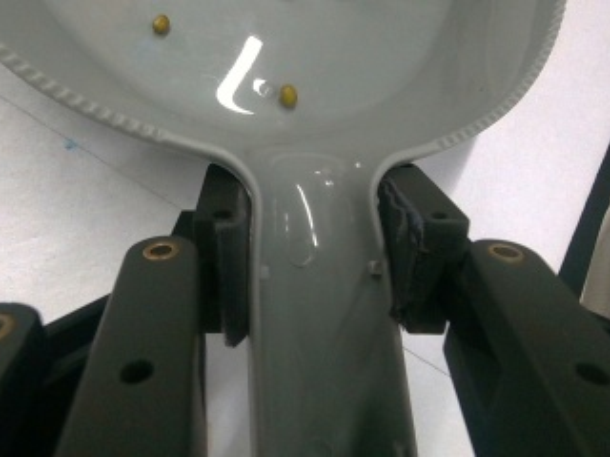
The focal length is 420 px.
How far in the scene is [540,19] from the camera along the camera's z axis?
120 mm

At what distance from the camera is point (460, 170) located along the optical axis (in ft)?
0.474

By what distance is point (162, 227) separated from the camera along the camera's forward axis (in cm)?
11.5

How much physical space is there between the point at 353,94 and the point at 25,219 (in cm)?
9.9

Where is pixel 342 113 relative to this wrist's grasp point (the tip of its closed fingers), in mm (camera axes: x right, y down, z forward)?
(12, -30, 16)

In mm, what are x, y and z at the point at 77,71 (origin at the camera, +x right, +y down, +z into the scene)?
(-52, -36, 92)

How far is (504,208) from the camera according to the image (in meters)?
0.147

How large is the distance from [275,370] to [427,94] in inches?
3.56

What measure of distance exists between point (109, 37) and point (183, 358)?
9.3 cm

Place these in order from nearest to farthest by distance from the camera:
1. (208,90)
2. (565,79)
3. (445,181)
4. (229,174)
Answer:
1. (229,174)
2. (208,90)
3. (445,181)
4. (565,79)

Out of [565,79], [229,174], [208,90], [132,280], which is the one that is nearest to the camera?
[132,280]

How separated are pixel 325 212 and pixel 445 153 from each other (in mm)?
70

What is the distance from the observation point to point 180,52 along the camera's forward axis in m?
0.112

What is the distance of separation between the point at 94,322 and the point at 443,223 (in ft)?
0.210

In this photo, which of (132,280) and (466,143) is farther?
(466,143)

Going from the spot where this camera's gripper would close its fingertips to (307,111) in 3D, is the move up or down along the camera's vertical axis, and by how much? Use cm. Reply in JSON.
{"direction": "up", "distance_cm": 3.0}

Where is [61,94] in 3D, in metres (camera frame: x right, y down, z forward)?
(-0.048, -0.027, 0.079)

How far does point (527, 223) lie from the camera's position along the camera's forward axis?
0.488 ft

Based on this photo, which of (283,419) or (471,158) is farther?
(471,158)

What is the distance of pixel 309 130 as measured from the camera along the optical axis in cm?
11.9

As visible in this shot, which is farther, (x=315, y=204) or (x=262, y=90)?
(x=262, y=90)

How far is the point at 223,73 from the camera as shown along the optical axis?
4.54 inches

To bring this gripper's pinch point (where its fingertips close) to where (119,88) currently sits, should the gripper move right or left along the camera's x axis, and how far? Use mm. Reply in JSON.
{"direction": "left", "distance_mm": 45}

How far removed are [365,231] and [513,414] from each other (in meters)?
0.045

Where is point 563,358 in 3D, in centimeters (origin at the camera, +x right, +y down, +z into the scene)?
(3.4, 1.7, 5.6)

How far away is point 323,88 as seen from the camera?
0.124 meters

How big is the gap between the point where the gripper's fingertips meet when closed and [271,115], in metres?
0.031
